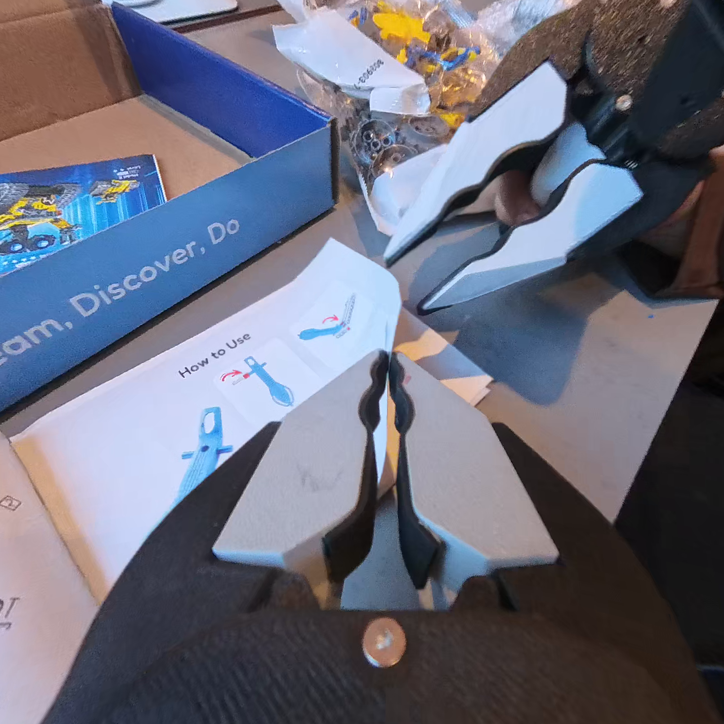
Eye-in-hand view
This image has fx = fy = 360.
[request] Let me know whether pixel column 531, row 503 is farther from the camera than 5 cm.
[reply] yep
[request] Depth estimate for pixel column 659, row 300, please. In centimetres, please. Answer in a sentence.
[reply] It's about 24.7 cm away.
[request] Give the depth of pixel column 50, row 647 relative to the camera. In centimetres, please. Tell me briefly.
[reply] Around 10.7 cm.
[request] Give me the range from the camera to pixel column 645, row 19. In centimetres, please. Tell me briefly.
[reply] Close to 14.8 cm.
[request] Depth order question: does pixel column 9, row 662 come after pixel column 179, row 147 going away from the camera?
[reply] nope
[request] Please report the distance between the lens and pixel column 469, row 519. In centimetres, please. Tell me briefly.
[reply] About 6.7 cm from the camera.
